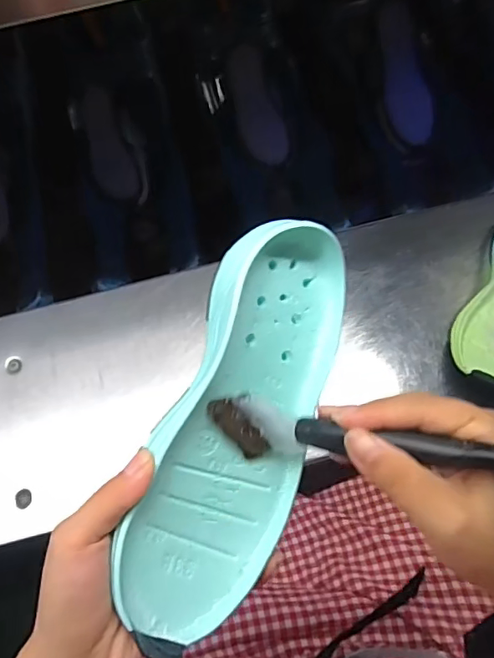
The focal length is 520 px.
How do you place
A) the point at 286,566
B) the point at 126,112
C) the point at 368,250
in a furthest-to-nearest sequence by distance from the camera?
the point at 126,112, the point at 368,250, the point at 286,566

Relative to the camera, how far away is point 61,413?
20.95 inches

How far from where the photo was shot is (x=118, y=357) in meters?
0.549

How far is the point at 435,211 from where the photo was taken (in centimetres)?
61.4

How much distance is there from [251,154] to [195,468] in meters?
0.505

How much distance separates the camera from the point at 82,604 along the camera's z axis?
0.233 meters

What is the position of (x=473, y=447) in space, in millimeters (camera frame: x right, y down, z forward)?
(95, 50, 223)

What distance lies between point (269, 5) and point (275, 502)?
2.564 ft

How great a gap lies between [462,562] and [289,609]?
0.260 metres

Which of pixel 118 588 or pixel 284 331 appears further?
pixel 284 331

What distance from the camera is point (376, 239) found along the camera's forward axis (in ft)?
2.015

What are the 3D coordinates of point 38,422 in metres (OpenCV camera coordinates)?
(-0.214, 0.095, 0.530)

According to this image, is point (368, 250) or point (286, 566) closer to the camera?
point (286, 566)

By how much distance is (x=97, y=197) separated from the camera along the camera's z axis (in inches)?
25.92

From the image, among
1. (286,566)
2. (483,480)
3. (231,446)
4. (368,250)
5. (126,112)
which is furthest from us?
(126,112)

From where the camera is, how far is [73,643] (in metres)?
0.231

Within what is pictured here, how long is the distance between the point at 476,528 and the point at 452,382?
0.333 m

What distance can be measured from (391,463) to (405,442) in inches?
0.44

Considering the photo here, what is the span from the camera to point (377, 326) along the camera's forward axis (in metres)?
0.568

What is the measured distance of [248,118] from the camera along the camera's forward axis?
27.23 inches

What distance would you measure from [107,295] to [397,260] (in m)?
0.330

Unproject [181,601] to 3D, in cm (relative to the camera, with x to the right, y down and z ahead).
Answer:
(-3.3, 13.7, 26.2)

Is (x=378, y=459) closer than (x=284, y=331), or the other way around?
(x=378, y=459)
